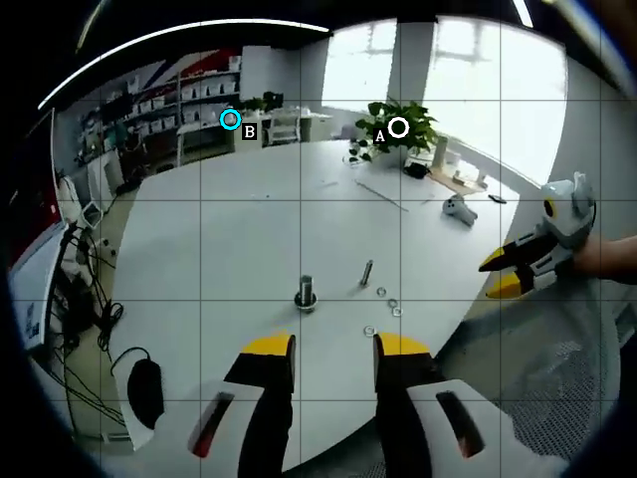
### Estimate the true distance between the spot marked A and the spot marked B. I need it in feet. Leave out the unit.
10.4

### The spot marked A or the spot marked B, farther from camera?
spot marked B

